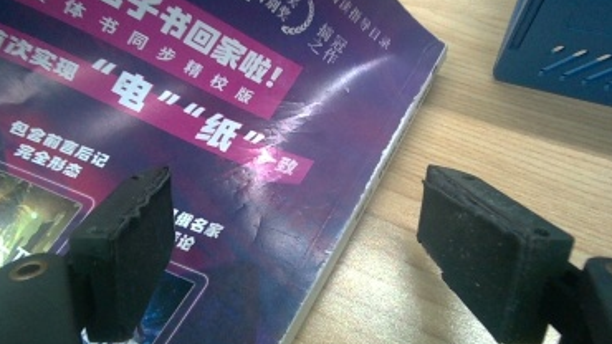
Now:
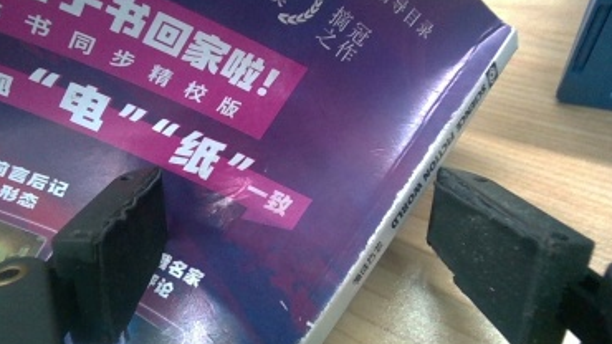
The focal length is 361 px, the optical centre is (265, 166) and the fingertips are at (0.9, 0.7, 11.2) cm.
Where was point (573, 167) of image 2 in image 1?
[506, 138]
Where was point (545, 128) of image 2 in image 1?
[482, 102]
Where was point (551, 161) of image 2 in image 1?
[488, 132]
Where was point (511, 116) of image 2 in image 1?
[454, 90]
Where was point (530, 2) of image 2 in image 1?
out of view
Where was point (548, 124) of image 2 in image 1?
[485, 99]
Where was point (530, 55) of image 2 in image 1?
[470, 36]
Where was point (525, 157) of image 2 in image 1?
[465, 128]
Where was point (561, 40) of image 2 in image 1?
[497, 25]
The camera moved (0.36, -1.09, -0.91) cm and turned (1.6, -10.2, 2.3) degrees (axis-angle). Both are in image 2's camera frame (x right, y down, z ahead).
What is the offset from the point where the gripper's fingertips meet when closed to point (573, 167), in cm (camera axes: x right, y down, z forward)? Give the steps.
Same point in image 1: (506, 138)
Lens distortion: small
With the camera's turn undone = (506, 138) rotated by (-1.6, 10.2, -2.3) degrees = (611, 132)
Parallax in x = 611 - 573 = 38 px
Pixels from centre = 611 - 265 = 346 px
Depth = (focal length * move right - pixels from centre * move ahead) / parallax = (361 * 0.36 - 346 * (-0.91)) / 38 = (129.96 - (-314.86)) / 38 = 444.82 / 38 = 11.7 cm
Right of the camera = (x - centre x) * depth / focal length = (573 - 265) * 11.7 / 361 = 10.0 cm
Down from the camera = (y - centre y) * depth / focal length = (167 - 166) * 11.7 / 361 = 0.0 cm
Offset = (right, down, depth) - fingertips = (10.0, 0.0, 11.7) - (0.9, 0.7, 11.2) = (9.1, -0.7, 0.5) cm
Between the fingers? no
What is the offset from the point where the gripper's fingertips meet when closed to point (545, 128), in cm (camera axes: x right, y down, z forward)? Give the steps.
Same point in image 1: (482, 102)
Lens distortion: small
With the camera's turn undone = (482, 102) rotated by (-1.6, 10.2, -2.3) degrees = (576, 93)
Parallax in y = 93 - 128 = -35 px
Pixels from centre = 93 - 166 = -73 px
Depth = (focal length * move down - pixels from centre * move ahead) / parallax = (361 * (-1.09) - (-73) * (-0.91)) / (-35) = (-393.49 - 66.43) / (-35) = -459.92 / (-35) = 13.1 cm
Right of the camera = (x - centre x) * depth / focal length = (545 - 265) * 13.1 / 361 = 10.2 cm
Down from the camera = (y - centre y) * depth / focal length = (128 - 166) * 13.1 / 361 = -1.4 cm
Offset = (right, down, depth) - fingertips = (10.2, -1.4, 13.1) - (0.9, 0.7, 11.2) = (9.3, -2.1, 1.9) cm
Between the fingers? no
